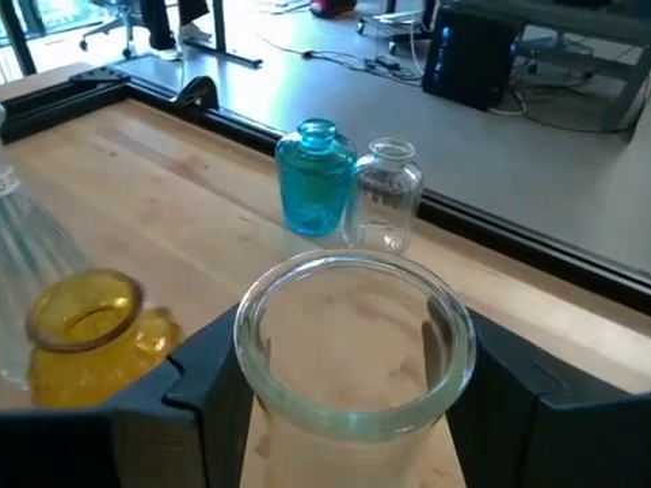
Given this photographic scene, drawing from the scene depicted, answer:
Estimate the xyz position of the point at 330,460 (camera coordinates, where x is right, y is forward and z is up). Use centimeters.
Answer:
(0.1, 8.0, -4.0)

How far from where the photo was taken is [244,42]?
3607mm

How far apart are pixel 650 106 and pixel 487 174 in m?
1.644

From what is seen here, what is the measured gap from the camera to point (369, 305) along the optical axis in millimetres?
106

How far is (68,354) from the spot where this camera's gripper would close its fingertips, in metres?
0.085

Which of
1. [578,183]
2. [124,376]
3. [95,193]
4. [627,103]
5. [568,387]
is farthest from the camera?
[627,103]

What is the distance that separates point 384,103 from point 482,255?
2633 millimetres

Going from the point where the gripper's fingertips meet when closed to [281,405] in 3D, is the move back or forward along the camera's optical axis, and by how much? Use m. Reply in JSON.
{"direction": "back", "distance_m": 0.036}

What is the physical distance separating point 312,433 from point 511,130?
9.501 feet

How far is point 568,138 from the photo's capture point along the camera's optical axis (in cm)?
261.8

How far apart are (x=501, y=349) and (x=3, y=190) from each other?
7.72 inches

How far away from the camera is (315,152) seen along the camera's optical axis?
0.370 metres

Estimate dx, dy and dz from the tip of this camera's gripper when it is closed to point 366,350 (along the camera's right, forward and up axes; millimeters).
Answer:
(6, 1, -7)

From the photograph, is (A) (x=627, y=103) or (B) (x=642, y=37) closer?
(B) (x=642, y=37)

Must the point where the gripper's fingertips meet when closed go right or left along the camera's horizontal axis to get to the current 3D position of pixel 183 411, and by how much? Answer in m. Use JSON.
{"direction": "left", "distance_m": 0.023}

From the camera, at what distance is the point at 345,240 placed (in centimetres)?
41.0

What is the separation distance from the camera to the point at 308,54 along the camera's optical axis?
349.6 centimetres

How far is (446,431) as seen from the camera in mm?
277

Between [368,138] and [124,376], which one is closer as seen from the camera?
[124,376]

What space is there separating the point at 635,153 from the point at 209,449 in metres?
3.041

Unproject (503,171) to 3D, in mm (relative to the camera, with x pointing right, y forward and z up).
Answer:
(901, 2285, 368)

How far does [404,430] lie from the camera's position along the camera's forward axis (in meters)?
0.072

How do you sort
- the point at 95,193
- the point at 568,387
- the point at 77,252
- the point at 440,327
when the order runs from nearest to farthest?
1. the point at 568,387
2. the point at 440,327
3. the point at 77,252
4. the point at 95,193

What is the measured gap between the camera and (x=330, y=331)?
108 millimetres

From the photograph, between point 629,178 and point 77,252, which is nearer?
point 77,252

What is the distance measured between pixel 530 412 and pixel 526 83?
363.1cm

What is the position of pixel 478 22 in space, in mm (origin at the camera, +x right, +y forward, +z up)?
(900, 2656, 1316)
